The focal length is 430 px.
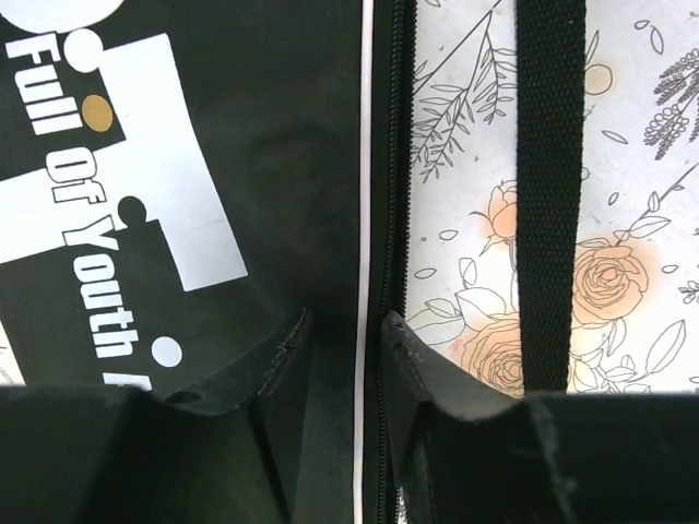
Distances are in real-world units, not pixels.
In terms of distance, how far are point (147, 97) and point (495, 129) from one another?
0.367 ft

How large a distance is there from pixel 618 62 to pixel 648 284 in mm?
71

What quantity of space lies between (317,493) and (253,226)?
104mm

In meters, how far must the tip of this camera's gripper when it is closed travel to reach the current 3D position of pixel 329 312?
0.008

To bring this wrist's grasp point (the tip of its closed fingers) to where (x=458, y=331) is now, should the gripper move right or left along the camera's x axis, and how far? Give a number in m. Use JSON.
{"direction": "right", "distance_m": 0.040}

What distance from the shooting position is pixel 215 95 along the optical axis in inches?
5.21

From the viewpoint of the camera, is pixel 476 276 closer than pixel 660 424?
No

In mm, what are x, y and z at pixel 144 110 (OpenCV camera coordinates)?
(-67, -50, 136)

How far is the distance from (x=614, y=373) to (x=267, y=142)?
0.462ft

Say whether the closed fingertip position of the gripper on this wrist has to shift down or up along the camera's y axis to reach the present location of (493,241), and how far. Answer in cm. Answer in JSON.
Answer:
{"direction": "up", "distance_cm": 2.7}

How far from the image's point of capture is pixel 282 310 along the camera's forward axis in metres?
0.146

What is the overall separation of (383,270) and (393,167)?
0.108 feet

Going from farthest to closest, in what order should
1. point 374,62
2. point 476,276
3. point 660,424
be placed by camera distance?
point 476,276
point 374,62
point 660,424

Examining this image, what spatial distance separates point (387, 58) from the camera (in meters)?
0.127

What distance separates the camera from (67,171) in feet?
0.472

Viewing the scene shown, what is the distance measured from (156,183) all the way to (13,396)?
120 millimetres

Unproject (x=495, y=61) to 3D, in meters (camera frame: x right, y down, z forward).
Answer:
(0.045, -0.064, 0.133)

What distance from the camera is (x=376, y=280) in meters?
0.141

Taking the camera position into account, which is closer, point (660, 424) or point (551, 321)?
point (660, 424)

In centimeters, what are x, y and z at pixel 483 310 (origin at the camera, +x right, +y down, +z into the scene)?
(4.6, 1.6, 14.9)

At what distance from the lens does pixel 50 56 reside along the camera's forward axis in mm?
137

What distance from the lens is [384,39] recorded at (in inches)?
4.97

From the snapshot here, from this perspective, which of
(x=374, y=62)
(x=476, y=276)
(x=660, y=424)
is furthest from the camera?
(x=476, y=276)

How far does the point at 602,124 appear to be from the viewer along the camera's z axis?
13.2 centimetres

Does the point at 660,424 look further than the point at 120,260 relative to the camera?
No

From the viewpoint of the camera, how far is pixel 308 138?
0.133 meters

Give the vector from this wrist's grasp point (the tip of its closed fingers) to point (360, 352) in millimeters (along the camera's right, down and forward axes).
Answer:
(5, 10, -2)
